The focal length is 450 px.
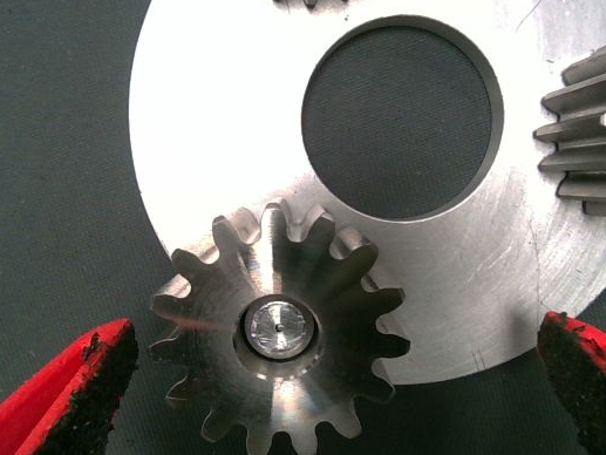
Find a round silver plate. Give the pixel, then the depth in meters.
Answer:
(213, 116), 0.112 meters

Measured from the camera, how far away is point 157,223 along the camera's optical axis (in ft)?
0.38

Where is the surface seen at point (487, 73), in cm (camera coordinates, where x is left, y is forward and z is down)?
(-4.8, 11.5, -4.0)

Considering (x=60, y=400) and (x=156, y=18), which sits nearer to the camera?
(x=60, y=400)

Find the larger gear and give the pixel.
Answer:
(276, 345)

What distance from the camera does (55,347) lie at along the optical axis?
12.5 cm

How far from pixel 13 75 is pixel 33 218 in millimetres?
38

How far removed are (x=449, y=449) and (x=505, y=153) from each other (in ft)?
0.28

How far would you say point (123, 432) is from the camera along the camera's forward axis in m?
0.13

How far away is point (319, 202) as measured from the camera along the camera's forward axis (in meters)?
0.12

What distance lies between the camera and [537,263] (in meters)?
0.12

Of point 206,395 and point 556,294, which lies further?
point 556,294

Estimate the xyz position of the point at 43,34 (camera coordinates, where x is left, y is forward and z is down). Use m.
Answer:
(0.068, 0.116, -0.051)

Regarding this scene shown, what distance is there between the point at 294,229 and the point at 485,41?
2.75 inches

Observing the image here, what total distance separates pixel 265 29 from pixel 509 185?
0.07m

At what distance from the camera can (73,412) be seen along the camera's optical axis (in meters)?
0.07

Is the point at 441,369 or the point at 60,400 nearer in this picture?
the point at 60,400

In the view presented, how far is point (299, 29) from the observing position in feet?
0.36

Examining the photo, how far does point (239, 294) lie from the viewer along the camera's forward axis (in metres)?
0.09
